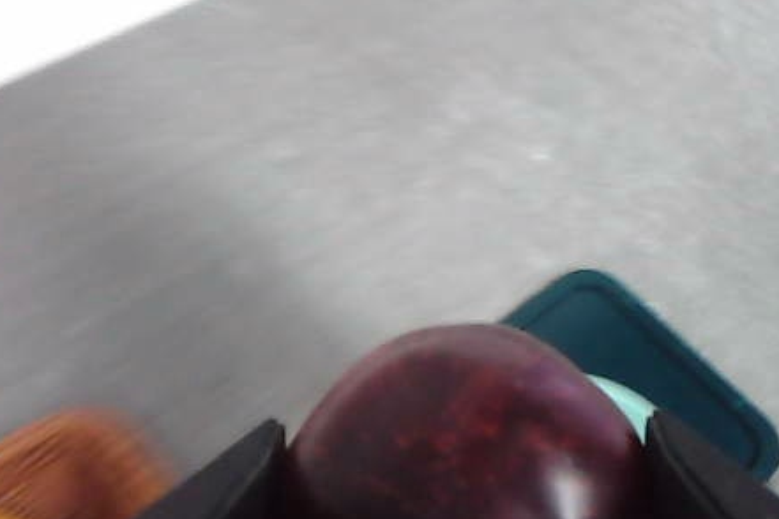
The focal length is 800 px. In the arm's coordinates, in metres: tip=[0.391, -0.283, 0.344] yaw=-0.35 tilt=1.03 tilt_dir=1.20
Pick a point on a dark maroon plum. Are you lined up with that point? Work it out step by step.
Dark maroon plum: at (468, 484)
Where the gripper would land if lowered vertically: (475, 439)
Offset right in the picture ≈ -0.001 m
Offset up in the picture ≈ -0.015 m
Picture right, in the arm's axes = (cos(yaw), sin(yaw)) = (cos(-0.35), sin(-0.35)) = (0.939, -0.343)
Picture up, in the arm's axes = (-sin(yaw), cos(yaw)) = (0.343, 0.939)
Move = offset right × picture right + offset up × picture up = -0.001 × (0.939, -0.343) + (-0.015) × (0.343, 0.939) = (-0.006, -0.014) m
Goal = tip + move = (0.391, -0.283) + (-0.006, -0.014) = (0.385, -0.297) m
Length of the move = √((-0.006)² + (-0.014)²) = 0.015 m
Lined up (within 0.02 m)? 0.015 < 0.02, so yes
